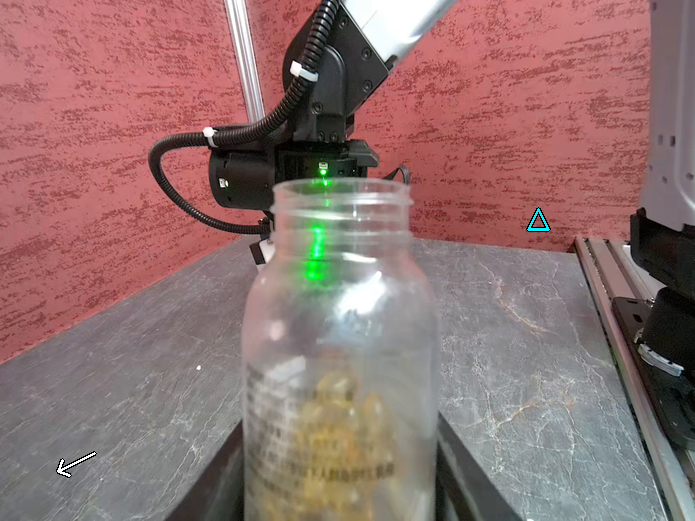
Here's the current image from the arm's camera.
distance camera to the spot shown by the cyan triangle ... 23.1 inches
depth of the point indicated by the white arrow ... 10.2 inches
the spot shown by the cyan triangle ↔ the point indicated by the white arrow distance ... 30.0 inches
